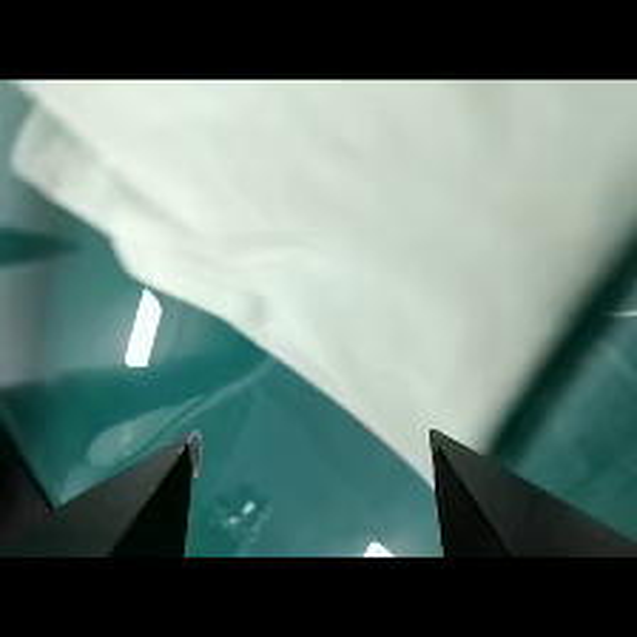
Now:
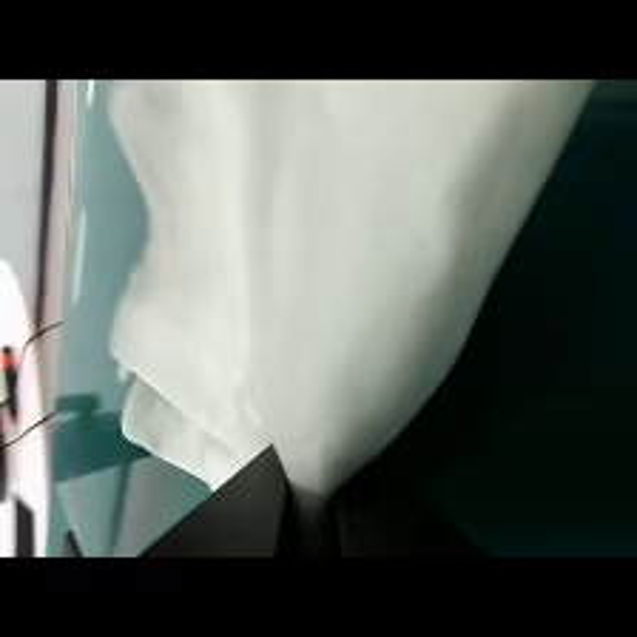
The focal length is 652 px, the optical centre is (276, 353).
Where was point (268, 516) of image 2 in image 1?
on the gripper
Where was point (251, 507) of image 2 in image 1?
on the gripper
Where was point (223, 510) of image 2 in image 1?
on the gripper
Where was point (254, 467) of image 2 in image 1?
on the gripper
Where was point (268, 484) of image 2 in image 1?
on the gripper
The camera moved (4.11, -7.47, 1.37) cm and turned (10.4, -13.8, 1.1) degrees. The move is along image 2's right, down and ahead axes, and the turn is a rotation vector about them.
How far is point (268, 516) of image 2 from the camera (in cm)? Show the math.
Same point in image 1: it moves with the camera, so can't triangulate
Depth: about 11.9 cm
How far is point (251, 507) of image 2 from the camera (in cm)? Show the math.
Same point in image 1: it moves with the camera, so can't triangulate
Depth: about 12.2 cm
